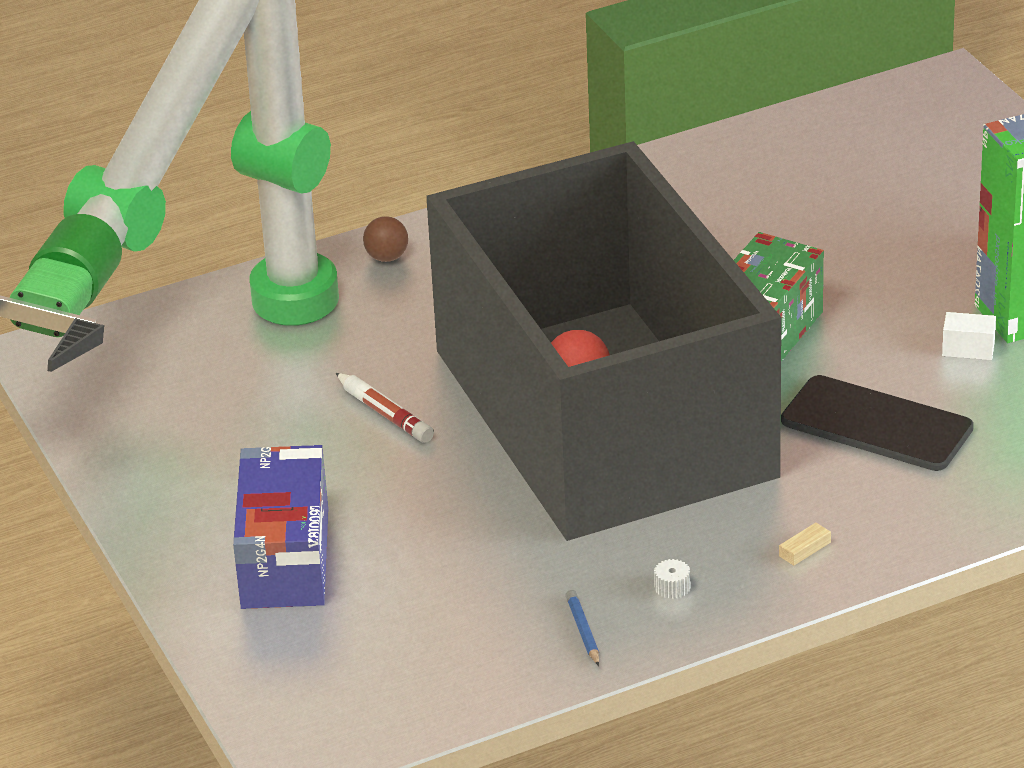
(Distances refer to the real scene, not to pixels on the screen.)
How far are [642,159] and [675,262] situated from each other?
0.10 metres

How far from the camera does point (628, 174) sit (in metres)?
3.03

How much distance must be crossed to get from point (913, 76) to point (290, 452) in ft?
2.95

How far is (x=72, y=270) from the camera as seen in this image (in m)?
2.87

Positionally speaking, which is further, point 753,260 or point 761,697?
point 761,697

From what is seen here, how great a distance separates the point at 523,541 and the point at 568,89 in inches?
77.49

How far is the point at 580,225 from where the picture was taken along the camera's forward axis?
3.05 metres

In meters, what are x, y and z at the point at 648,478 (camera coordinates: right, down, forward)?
(0.115, 0.080, 2.854)

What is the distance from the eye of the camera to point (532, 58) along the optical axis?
4.82m

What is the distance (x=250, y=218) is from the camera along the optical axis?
452.3cm

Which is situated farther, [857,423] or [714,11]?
[714,11]

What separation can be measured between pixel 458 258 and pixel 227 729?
491mm

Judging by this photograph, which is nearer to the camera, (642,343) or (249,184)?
(642,343)

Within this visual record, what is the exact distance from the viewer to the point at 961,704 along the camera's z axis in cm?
370.2

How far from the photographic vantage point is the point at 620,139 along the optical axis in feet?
14.43

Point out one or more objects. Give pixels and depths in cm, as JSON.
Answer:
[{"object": "box", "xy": [281, 527], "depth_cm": 277.6}, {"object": "pencil", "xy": [583, 625], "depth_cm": 275.6}]

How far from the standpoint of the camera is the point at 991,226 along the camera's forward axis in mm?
3024

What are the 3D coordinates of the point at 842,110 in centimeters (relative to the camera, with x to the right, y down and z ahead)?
(33.0, -27.3, 337.9)
